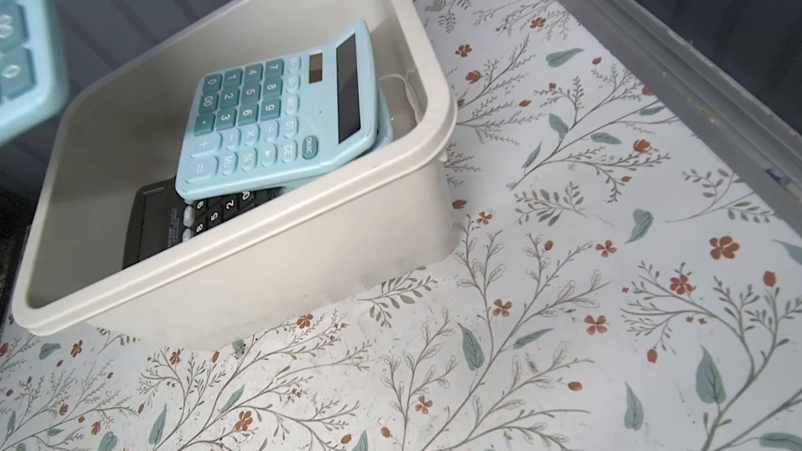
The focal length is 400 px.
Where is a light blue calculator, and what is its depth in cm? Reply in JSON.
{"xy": [282, 117], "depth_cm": 28.7}
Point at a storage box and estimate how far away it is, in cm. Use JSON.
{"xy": [362, 224], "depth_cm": 24.2}
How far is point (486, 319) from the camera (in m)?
0.30
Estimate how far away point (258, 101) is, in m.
0.30
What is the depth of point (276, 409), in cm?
33.0
